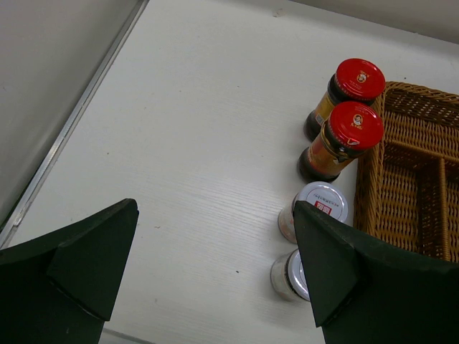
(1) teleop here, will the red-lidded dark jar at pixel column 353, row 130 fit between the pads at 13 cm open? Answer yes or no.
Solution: Yes
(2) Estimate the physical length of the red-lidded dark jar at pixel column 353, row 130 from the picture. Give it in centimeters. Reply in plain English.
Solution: That's around 13.9 cm.
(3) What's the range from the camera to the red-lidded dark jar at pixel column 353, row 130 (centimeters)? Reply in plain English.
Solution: Approximately 32.7 cm.
